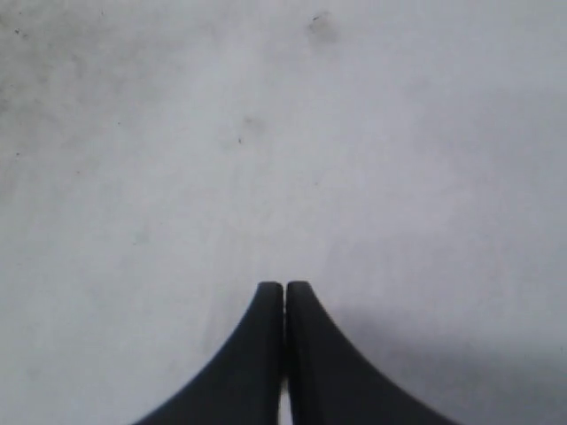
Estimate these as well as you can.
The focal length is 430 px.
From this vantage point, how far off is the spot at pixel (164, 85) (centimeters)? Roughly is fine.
22
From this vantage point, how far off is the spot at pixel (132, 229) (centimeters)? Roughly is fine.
19
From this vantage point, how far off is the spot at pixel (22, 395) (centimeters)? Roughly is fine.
16
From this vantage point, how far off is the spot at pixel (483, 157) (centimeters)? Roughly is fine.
17
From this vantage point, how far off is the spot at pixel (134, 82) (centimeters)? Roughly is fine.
22
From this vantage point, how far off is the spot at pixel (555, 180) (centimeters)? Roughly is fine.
16
